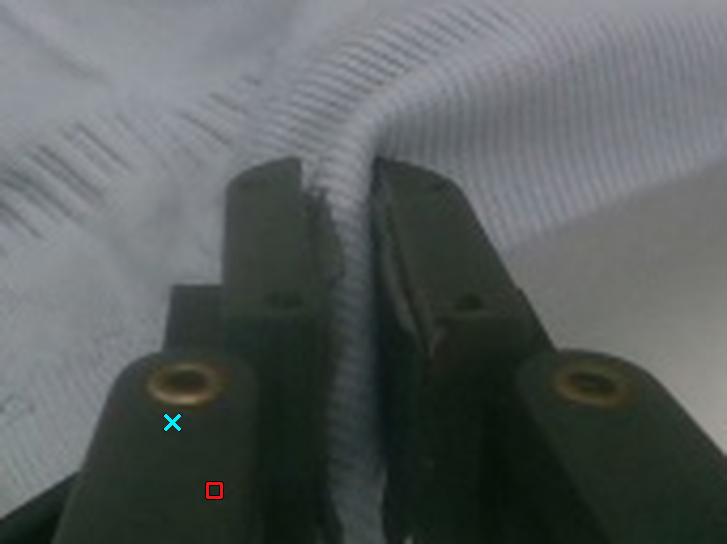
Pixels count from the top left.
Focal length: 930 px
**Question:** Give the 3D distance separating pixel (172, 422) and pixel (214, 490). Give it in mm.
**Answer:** Best guess: 8 mm.

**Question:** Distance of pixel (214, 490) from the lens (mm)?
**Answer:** 62 mm or so.

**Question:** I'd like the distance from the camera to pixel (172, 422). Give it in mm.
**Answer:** Estimated at 68 mm.

